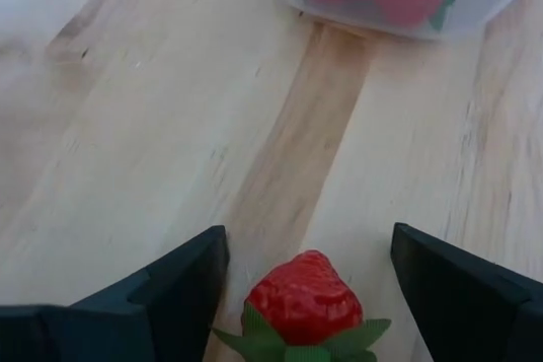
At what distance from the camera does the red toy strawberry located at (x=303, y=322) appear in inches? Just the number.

2.8

